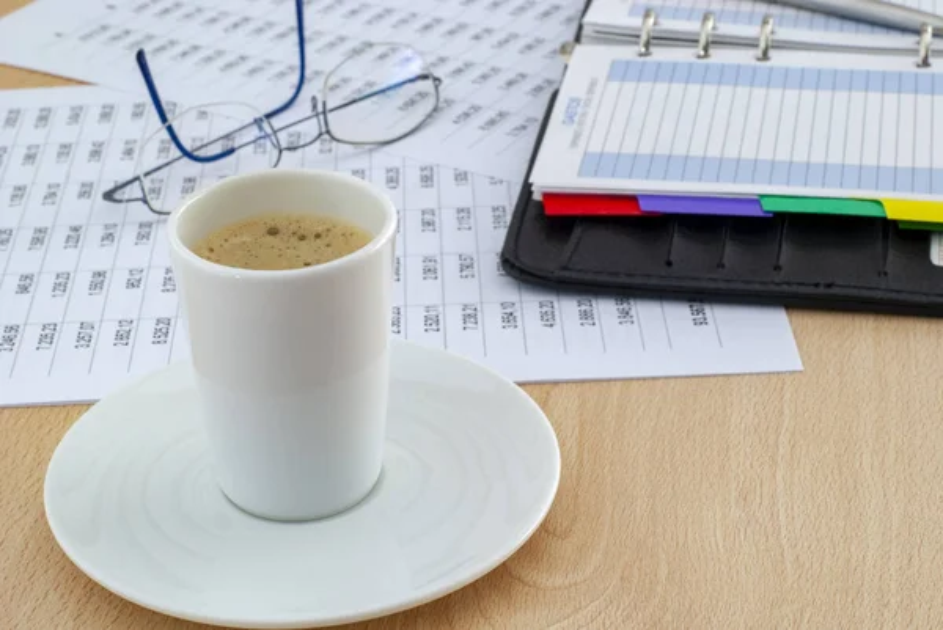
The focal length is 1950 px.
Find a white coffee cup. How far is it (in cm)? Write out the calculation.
Pixel: (291, 346)
Endpoints: (278, 170), (300, 519)
Size in pixels = √((300 − 278)² + (519 − 170)²) = 350 px
Physical size ≈ 8.9 cm
Distance = focal length × physical size / size in pixels = 1950 × 8.9 / 350 = 49.6 cm
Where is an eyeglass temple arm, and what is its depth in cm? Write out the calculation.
Pixel: (164, 113)
Endpoints: (135, 54), (205, 162)
Size in pixels = √((205 − 135)² + (162 − 54)²) = 129 px
Physical size ≈ 4.6 cm
Distance = focal length × physical size / size in pixels = 1950 × 4.6 / 129 = 69.5 cm
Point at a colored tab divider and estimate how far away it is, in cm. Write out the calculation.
Pixel: (703, 205)
Endpoints: (638, 201), (769, 214)
Size in pixels = √((769 − 638)² + (214 − 201)²) = 132 px
Physical size ≈ 4.2 cm
Distance = focal length × physical size / size in pixels = 1950 × 4.2 / 132 = 62.0 cm
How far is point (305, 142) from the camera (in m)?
0.718
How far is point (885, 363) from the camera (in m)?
0.582
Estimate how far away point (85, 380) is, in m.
0.577
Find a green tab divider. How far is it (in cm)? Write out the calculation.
Pixel: (822, 206)
Endpoints: (759, 201), (884, 209)
Size in pixels = √((884 − 759)² + (209 − 201)²) = 125 px
Physical size ≈ 4.0 cm
Distance = focal length × physical size / size in pixels = 1950 × 4.0 / 125 = 62.4 cm
